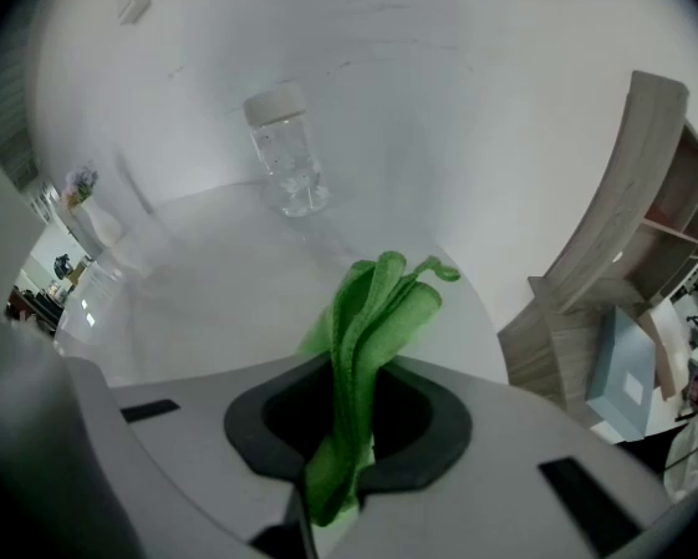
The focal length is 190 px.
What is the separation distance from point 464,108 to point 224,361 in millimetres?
449

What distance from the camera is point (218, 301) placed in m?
0.176

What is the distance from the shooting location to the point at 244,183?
38.0 centimetres

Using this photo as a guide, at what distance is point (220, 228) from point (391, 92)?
35.3 centimetres

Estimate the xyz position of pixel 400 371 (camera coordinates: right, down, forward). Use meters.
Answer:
(0.023, 0.042, 0.081)

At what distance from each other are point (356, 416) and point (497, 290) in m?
0.633

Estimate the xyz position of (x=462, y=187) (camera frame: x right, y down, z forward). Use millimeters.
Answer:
(223, -178, 307)

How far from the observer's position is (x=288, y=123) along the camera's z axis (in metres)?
0.146

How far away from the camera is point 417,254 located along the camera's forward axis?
0.170 metres

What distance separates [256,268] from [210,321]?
0.073 meters

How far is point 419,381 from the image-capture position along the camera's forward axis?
0.233 ft

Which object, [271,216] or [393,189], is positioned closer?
[271,216]

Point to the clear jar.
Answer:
(286, 152)

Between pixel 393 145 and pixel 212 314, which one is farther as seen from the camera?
pixel 393 145

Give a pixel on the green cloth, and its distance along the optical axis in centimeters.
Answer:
(363, 331), 9.6 centimeters

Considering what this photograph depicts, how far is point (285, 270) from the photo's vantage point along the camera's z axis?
0.185 meters

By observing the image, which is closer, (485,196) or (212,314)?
(212,314)

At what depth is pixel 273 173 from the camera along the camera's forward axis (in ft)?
0.632

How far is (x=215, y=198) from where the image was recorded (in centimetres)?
36.0
